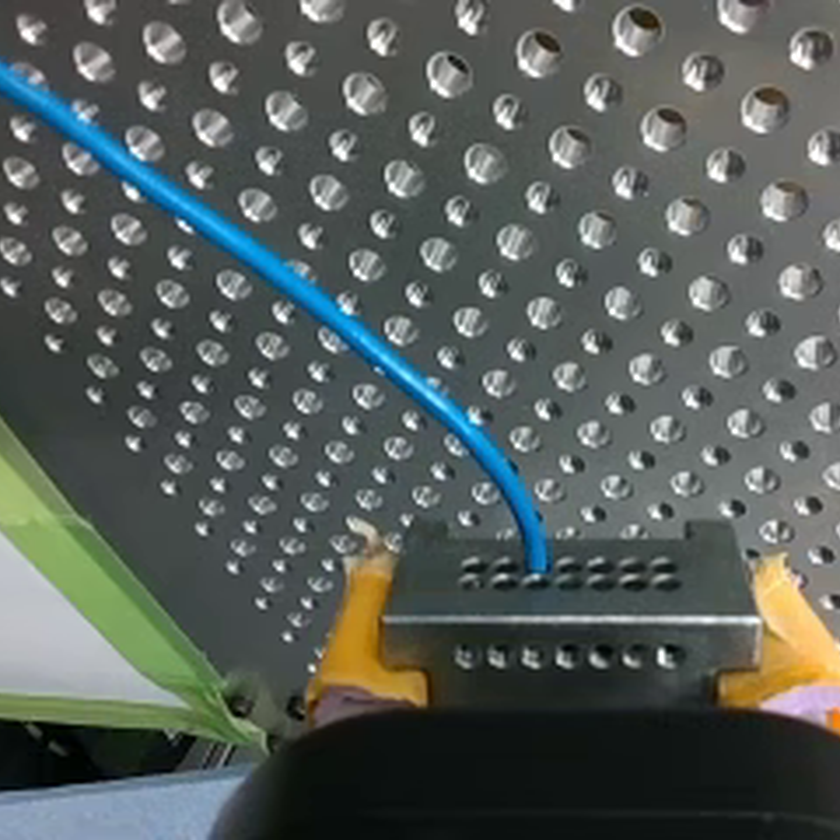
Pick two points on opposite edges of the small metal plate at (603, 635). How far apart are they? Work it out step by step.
Actual size ≈ 3.9 cm
Edge pixels: (386, 614), (757, 614)
Size in the image = 757 − 386 = 371 px
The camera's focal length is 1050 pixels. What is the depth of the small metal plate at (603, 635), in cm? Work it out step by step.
Distance = focal length × actual size / size in the image = 1050 × 3.9 / 371 = 11.0 cm
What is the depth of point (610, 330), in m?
0.251
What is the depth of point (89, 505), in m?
0.364
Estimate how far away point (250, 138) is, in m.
0.238
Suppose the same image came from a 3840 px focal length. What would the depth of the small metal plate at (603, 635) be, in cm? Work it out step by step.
Distance = focal length × actual size / size in the image = 3840 × 3.9 / 371 = 40.4 cm
